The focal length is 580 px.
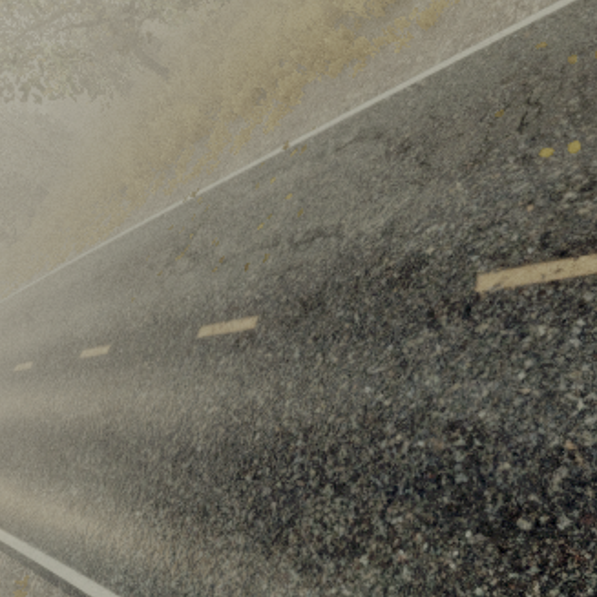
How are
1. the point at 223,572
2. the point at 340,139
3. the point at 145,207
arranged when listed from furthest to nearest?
the point at 145,207, the point at 340,139, the point at 223,572

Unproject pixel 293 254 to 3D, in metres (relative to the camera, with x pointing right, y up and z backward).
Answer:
(-0.04, 0.59, -7.93)

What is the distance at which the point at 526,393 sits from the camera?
4157 mm

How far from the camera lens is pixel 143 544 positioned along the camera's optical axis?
741cm

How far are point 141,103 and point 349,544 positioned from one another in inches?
832

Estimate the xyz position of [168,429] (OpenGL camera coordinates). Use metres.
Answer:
(-1.73, -1.81, -8.22)

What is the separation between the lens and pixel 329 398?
5881mm

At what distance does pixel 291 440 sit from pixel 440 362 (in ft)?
6.33

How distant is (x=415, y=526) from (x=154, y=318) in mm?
7245

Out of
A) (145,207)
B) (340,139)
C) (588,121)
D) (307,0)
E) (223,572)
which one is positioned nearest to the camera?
(588,121)

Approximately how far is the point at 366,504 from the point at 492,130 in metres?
3.96

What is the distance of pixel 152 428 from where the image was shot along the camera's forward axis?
8.64 metres

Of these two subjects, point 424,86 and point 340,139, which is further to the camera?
point 340,139

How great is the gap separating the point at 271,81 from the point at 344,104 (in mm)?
3708

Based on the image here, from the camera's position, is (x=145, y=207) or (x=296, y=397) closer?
(x=296, y=397)

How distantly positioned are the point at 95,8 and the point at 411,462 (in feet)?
62.9

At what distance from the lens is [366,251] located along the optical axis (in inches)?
261

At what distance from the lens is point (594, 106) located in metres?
5.01

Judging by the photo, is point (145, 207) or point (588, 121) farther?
point (145, 207)

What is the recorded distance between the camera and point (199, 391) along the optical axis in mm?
8052

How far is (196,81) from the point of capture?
17152 millimetres

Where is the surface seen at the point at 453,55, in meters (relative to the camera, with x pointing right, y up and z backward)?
(2.06, 3.18, -7.52)

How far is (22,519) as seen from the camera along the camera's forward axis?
1103cm
